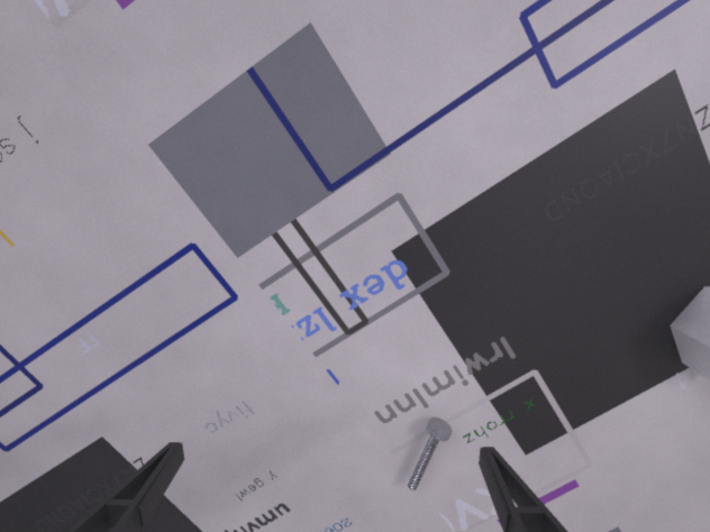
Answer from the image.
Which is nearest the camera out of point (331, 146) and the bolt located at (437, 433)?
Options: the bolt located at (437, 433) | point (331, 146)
point (331, 146)
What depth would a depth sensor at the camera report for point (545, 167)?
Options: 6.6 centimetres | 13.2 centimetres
13.2 centimetres
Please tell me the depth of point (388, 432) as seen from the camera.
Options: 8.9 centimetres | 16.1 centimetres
16.1 centimetres
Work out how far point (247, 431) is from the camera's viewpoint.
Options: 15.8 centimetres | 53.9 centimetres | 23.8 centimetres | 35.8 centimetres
15.8 centimetres
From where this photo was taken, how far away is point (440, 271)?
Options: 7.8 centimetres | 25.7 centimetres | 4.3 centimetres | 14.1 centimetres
14.1 centimetres
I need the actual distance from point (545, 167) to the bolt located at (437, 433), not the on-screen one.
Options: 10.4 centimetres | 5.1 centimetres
10.4 centimetres
